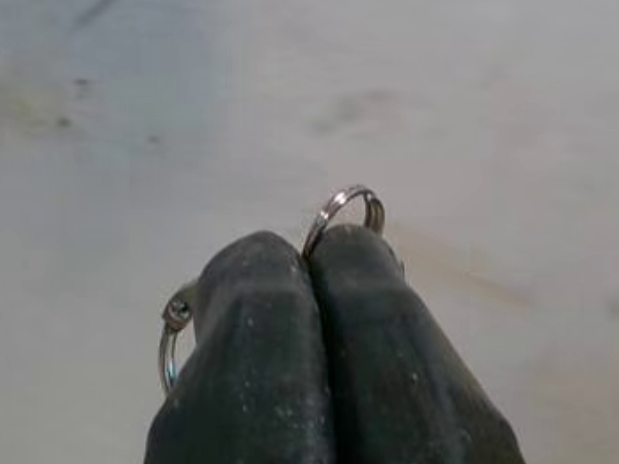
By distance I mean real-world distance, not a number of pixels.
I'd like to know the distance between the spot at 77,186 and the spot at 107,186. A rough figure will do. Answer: approximately 2 centimetres
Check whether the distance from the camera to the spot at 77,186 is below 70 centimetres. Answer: yes
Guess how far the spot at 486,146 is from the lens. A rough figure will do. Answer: approximately 42 centimetres
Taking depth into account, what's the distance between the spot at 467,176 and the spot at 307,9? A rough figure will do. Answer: approximately 13 centimetres
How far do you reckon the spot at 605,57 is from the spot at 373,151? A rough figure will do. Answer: approximately 13 centimetres
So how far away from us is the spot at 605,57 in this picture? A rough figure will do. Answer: approximately 41 centimetres
